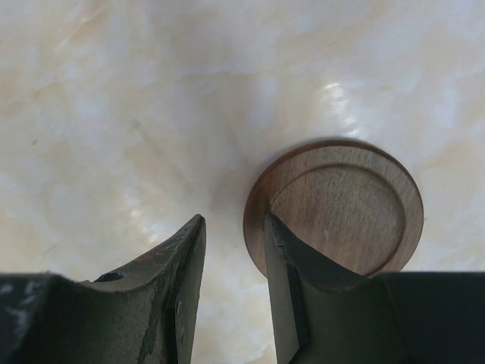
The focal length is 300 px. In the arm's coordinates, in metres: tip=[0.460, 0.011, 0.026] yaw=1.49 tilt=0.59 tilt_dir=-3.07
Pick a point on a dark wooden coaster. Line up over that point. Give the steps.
Dark wooden coaster: pixel (341, 209)
Going straight down, the gripper lands at: (237, 217)
Error right in the image ≈ 0.053 m
Error up in the image ≈ 0.008 m
Image right, in the arm's axes = (cos(yaw), sin(yaw)) = (cos(1.49), sin(1.49)) = (0.081, 0.997)
Image up, in the arm's axes = (-sin(yaw), cos(yaw)) = (-0.997, 0.081)
Move = error right * image right + error up * image up = 0.053 * (0.081, 0.997) + 0.008 * (-0.997, 0.081) = (-0.004, 0.053) m
New position = tip + move = (0.460, 0.011) + (-0.004, 0.053) = (0.456, 0.064) m
Distance to move = sqrt((-0.004)^2 + 0.053^2) = 0.053 m
Lined up already (within 0.02 m)? 0.053 >= 0.02, so no
